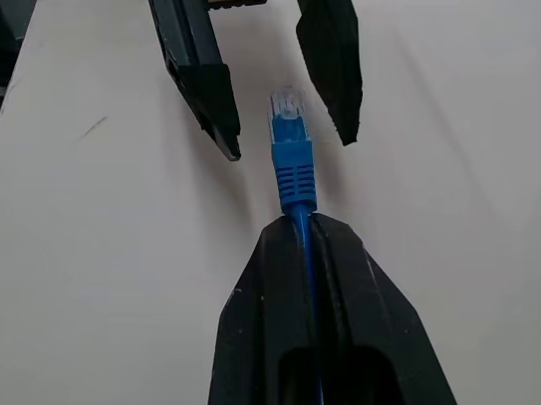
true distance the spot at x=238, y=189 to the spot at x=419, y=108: 11.7 cm
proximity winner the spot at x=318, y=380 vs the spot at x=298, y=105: the spot at x=318, y=380
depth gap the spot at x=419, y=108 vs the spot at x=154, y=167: 4.1 cm
